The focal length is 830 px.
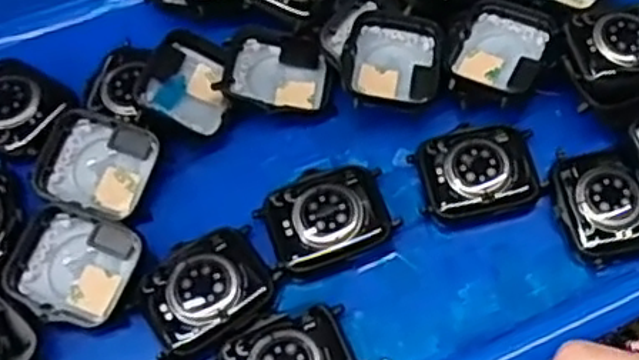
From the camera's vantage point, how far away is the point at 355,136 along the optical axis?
0.33 m

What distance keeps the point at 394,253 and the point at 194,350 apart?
7.6 centimetres

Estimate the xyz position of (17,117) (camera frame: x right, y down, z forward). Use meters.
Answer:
(-0.116, -0.025, 0.335)

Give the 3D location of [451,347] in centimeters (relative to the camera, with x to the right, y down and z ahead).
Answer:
(4.5, 5.7, 28.4)

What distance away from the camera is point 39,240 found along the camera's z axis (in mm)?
310

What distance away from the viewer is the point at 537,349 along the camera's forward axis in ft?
0.92

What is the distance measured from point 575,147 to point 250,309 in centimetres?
13.6

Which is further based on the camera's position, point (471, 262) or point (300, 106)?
point (300, 106)

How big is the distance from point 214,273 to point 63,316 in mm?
54

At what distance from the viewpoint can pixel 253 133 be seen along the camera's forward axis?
1.074ft

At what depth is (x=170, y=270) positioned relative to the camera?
0.973 ft

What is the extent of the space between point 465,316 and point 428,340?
0.63 inches

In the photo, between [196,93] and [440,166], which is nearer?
[440,166]

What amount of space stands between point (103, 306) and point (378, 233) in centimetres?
9.9

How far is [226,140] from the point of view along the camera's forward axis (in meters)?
0.33

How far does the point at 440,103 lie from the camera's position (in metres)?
0.33

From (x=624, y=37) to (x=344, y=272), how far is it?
0.14 m

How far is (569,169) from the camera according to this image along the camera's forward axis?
0.30 m

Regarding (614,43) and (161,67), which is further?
(161,67)

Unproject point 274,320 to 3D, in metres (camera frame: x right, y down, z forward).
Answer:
(-0.014, 0.047, 0.285)

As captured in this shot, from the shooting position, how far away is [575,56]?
0.30m
